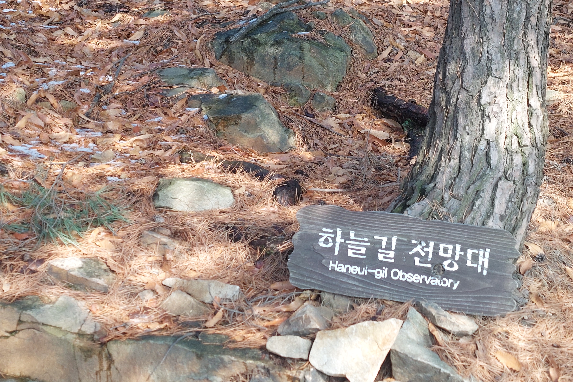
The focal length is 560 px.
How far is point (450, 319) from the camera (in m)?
1.775
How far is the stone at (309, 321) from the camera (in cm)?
203.0
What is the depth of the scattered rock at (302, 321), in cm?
203.0
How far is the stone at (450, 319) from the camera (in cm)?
180.0
